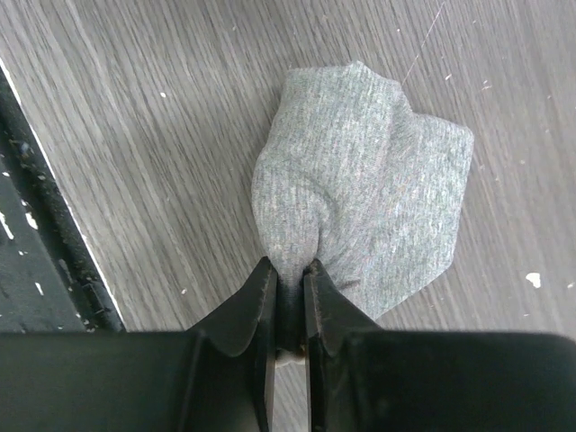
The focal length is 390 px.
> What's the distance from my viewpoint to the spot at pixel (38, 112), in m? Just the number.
0.138
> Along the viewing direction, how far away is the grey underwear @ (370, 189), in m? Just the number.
0.152
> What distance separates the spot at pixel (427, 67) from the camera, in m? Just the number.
0.180
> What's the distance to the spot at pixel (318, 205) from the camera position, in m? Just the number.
0.139
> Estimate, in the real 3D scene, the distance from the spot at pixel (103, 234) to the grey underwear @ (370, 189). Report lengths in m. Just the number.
0.102
